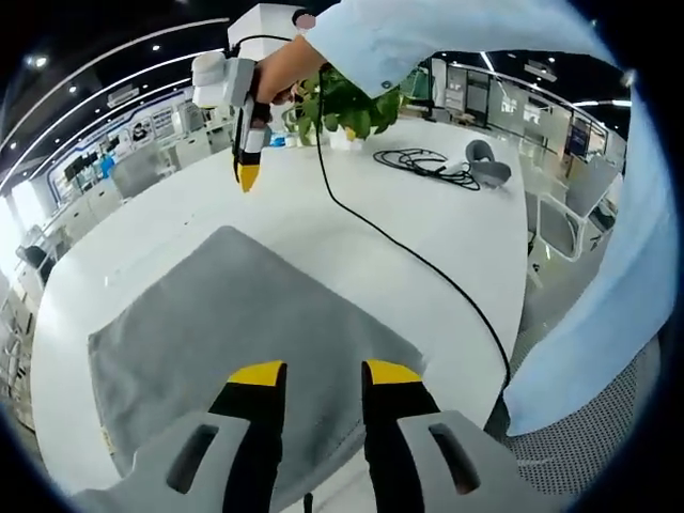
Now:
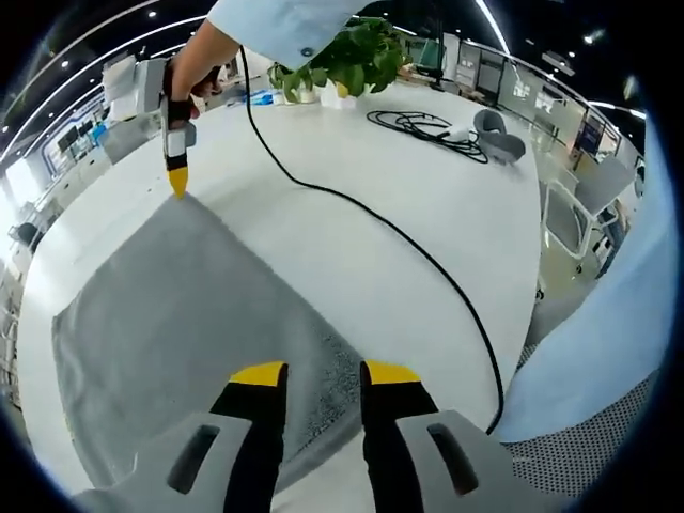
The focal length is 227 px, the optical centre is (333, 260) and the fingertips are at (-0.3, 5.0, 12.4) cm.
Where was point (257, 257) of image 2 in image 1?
[307, 276]
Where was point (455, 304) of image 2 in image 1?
[468, 311]
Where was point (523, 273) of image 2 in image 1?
[515, 281]
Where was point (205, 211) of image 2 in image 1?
[252, 241]
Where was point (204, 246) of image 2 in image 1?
[259, 270]
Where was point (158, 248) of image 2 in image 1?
[211, 273]
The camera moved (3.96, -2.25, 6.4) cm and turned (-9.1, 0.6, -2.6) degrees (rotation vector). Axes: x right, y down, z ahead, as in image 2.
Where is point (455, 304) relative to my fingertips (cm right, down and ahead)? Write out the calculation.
Same point in image 1: (468, 311)
Lens distortion: too large to triangulate
Depth by eye: about 18.2 cm
Right of the camera: about 11.1 cm
Down from the camera: about 4.0 cm
From the fingertips = (right, down, depth) - fingertips = (11.1, 4.0, 18.2) - (-0.3, 5.0, 12.4) = (11.4, -1.0, 5.8) cm
Would closing now pinch that exact spot? no
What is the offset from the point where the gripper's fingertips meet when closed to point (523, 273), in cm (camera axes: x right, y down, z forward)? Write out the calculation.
Same point in image 1: (515, 281)
Lens distortion: too large to triangulate
Depth by eye: about 19.9 cm
Right of the camera: about 22.6 cm
Down from the camera: about 1.5 cm
From the fingertips = (right, down, depth) - fingertips = (22.6, 1.5, 19.9) - (-0.3, 5.0, 12.4) = (22.9, -3.5, 7.5) cm
Would closing now pinch that exact spot? no
